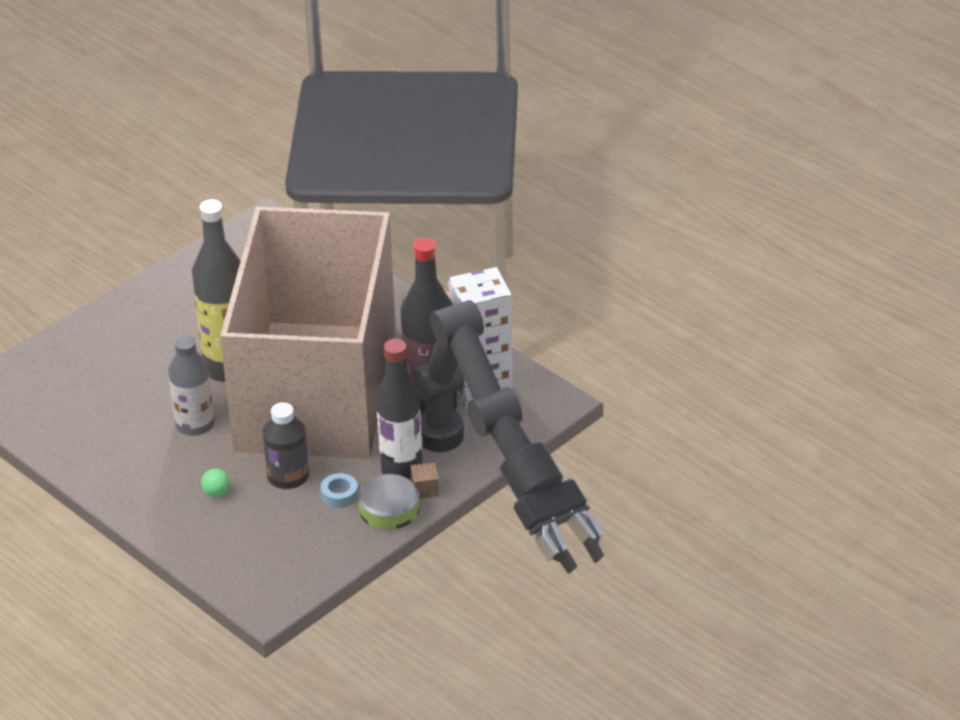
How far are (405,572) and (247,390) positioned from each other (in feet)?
3.91

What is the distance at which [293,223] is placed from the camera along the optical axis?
380.2 centimetres

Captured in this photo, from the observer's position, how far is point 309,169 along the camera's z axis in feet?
16.24

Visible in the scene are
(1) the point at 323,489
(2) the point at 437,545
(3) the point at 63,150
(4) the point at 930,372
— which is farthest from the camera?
(3) the point at 63,150

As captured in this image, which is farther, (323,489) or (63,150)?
(63,150)

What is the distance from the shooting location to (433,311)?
3.63 meters

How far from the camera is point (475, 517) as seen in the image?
15.957 ft

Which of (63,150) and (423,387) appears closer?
(423,387)

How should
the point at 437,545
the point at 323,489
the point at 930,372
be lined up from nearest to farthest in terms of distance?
the point at 323,489
the point at 437,545
the point at 930,372

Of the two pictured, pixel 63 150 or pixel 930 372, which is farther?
pixel 63 150

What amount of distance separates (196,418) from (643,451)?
1473 millimetres

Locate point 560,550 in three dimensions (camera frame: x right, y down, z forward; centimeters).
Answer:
(10.6, 25.0, 335.4)

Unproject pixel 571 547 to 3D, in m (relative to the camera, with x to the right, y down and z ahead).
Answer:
(0.172, 0.352, 4.797)

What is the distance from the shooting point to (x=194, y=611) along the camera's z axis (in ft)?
15.39

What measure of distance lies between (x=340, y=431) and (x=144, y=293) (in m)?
0.51

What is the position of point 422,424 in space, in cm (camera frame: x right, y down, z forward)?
(-8.3, 9.3, 369.8)

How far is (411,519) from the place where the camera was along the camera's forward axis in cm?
358.4

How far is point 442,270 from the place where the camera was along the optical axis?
5.44m

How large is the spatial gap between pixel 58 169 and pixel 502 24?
3.998 feet

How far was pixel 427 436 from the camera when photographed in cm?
368.4

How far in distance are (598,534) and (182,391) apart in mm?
680

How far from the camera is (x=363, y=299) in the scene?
3.88 m

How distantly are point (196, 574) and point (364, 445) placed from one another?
323 mm
